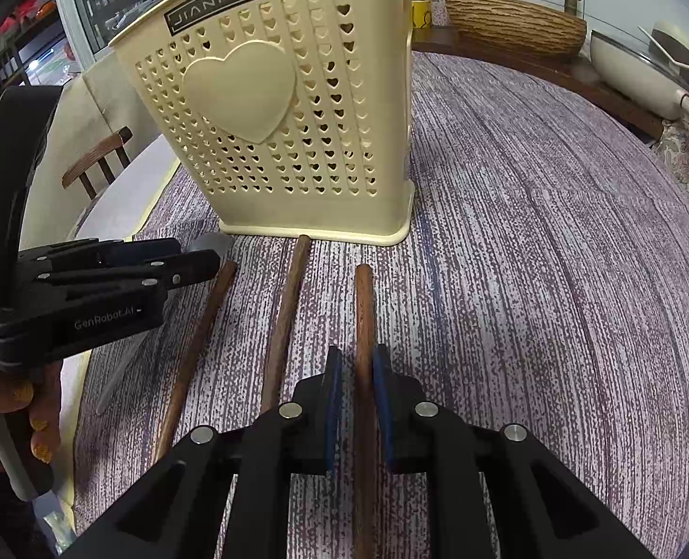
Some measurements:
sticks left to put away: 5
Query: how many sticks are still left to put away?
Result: 5 sticks
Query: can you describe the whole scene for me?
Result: a round table with a streaky patterned cloth holds a plastic basket with heart-shaped holes and a few thin sticks. black gripper jaws reach in from the bottom, and another black gripper comes in from the left. behind the table there's a wooden chair, a pan and a woven-looking basket.
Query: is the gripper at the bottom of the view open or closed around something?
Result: its jaws are nearly closed, with just a narrow gap around a thin brown stick.
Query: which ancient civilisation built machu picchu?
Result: the inca
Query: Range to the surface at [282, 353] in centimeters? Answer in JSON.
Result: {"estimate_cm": 13.6}
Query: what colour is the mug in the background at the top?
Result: the mug is yellow.
